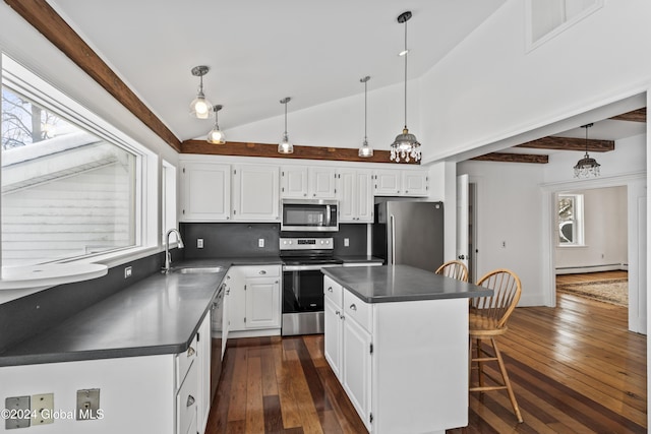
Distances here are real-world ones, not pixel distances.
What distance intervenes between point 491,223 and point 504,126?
2.75 metres

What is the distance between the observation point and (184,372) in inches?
58.7

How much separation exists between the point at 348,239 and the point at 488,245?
91.5 inches

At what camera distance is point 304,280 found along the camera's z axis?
4023mm

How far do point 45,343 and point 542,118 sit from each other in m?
3.27

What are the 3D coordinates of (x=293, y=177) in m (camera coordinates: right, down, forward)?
(-0.40, -0.50, 4.36)

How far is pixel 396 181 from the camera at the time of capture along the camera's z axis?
15.2 ft

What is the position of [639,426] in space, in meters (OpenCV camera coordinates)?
(2.02, 1.35, 2.22)

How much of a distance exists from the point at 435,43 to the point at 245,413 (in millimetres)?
3766

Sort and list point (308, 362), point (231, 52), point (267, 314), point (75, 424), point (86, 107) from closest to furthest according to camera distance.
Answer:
1. point (75, 424)
2. point (86, 107)
3. point (231, 52)
4. point (308, 362)
5. point (267, 314)

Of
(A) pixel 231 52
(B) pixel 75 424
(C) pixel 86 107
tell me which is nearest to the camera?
(B) pixel 75 424

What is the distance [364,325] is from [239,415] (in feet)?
3.61

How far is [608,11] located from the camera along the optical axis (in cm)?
212

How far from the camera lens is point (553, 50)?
253 cm

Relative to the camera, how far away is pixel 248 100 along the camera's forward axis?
137 inches

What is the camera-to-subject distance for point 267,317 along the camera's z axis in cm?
395

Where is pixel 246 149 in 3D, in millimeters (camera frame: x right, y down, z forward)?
(-985, -839, 4312)

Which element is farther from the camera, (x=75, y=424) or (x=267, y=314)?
(x=267, y=314)

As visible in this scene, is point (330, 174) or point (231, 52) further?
point (330, 174)

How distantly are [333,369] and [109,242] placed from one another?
2.06 m

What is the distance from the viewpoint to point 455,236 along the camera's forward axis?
15.0ft

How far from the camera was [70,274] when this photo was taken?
49.8 inches

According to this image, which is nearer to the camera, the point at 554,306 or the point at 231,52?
the point at 231,52
